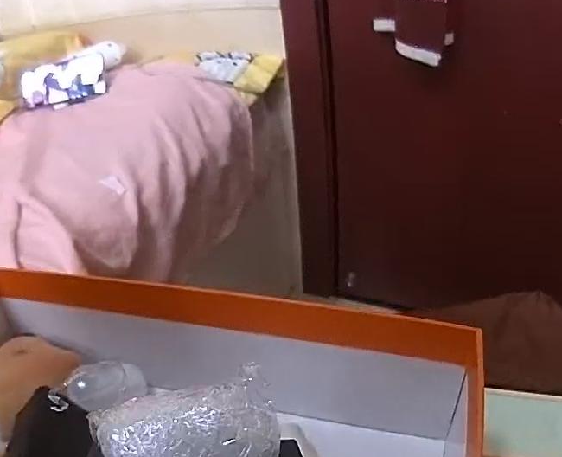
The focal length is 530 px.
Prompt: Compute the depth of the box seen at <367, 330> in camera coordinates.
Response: 20.1 cm

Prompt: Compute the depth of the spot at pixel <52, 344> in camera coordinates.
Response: 24.3 cm

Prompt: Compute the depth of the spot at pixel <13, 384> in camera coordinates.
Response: 21.9 cm

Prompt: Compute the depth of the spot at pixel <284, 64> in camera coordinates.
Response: 86.8 cm

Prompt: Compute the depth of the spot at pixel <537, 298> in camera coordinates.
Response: 70.5 cm

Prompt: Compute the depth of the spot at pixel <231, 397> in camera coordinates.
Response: 10.5 cm

